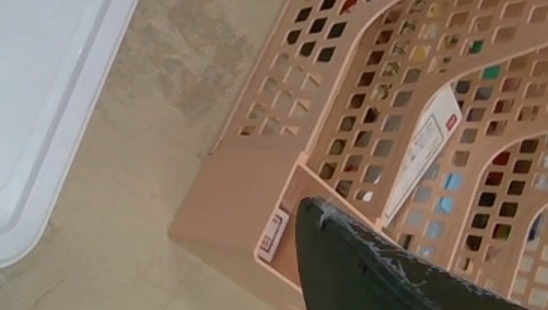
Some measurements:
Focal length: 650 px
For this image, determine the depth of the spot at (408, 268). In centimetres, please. 10.6 centimetres
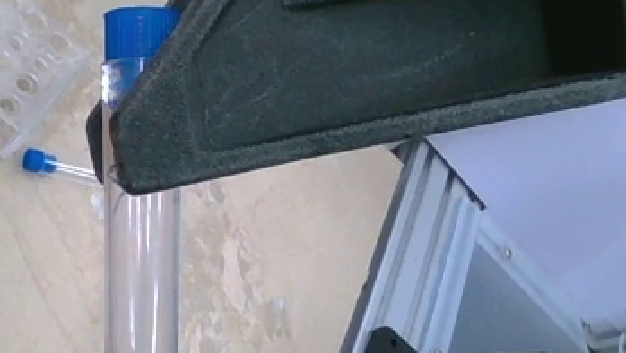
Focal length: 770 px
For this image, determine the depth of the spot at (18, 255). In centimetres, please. 40.2 centimetres
